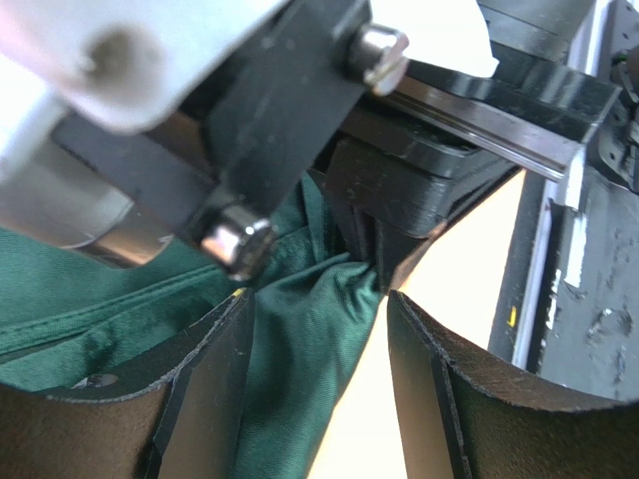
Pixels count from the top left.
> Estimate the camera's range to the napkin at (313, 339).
6.5 inches
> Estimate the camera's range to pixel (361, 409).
7.4 inches
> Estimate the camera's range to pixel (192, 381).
3.1 inches
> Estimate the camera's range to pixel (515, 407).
2.0 inches
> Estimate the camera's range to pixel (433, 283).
8.8 inches
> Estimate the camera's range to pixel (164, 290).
6.4 inches
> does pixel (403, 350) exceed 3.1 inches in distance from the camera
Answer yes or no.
yes
